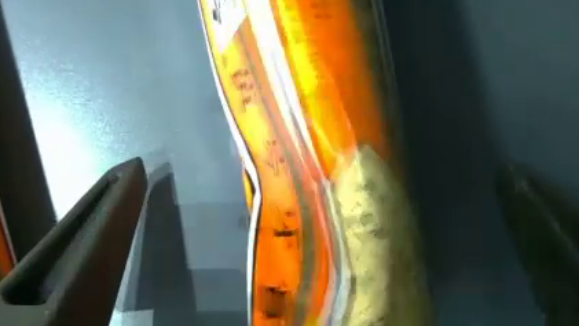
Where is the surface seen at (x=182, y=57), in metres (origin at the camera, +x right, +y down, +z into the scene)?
(-0.037, -0.036, 0.156)

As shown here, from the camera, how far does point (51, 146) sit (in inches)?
5.57

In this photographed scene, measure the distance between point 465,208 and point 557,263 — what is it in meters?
0.082

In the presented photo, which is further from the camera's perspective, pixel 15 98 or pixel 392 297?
pixel 15 98

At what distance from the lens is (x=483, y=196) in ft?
0.594

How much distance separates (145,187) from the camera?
0.131 metres

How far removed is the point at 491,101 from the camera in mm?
189

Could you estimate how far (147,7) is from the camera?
15.6 centimetres

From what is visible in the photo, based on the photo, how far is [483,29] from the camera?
0.191 metres

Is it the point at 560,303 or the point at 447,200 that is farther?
the point at 447,200

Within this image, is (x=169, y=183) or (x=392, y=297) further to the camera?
(x=169, y=183)

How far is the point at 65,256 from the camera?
0.093 m

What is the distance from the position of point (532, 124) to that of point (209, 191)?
0.137 m

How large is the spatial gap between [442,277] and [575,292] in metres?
0.083

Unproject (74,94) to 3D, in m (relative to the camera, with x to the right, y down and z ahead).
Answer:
(-0.069, -0.022, 0.145)

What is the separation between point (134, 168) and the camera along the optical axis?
12.3 cm

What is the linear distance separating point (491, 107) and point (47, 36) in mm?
166

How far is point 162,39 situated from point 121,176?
0.059 meters

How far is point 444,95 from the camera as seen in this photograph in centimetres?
18.3

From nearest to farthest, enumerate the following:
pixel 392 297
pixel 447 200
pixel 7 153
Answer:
1. pixel 392 297
2. pixel 7 153
3. pixel 447 200

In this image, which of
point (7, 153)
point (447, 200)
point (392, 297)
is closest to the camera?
point (392, 297)

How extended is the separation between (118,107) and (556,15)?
0.587ft

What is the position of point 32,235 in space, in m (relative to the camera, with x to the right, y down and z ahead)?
(-0.079, 0.022, 0.136)
